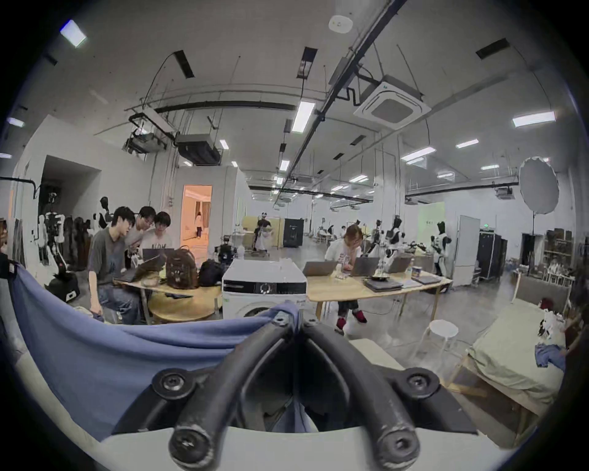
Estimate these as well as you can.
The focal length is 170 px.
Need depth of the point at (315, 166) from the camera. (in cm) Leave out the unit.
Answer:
825.0
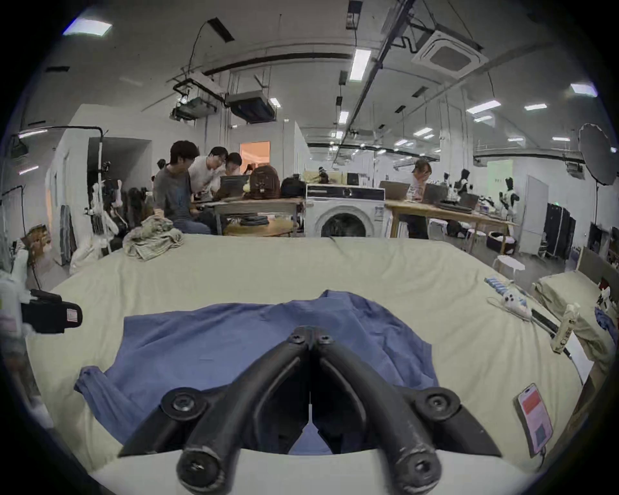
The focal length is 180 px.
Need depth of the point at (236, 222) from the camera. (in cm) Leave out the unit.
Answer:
194.7
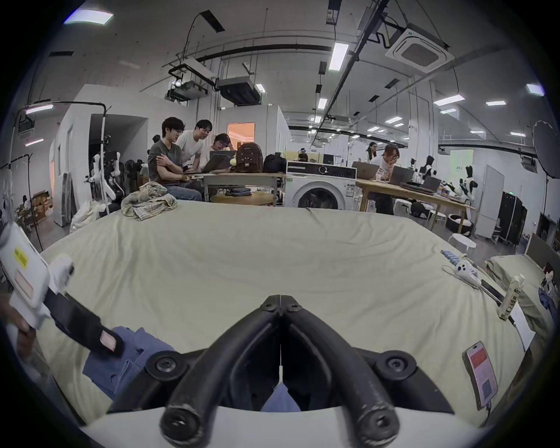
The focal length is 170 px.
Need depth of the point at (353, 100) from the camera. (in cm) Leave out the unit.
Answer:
613.7
